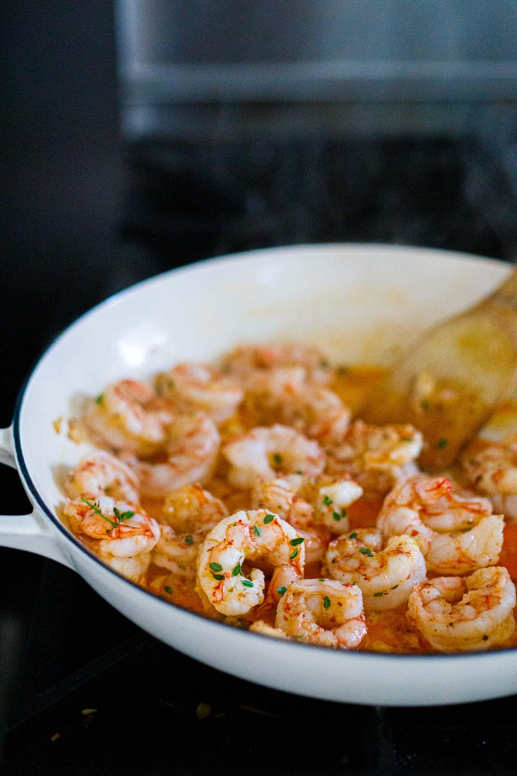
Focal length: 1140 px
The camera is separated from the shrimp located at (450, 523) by 47.4 centimeters.
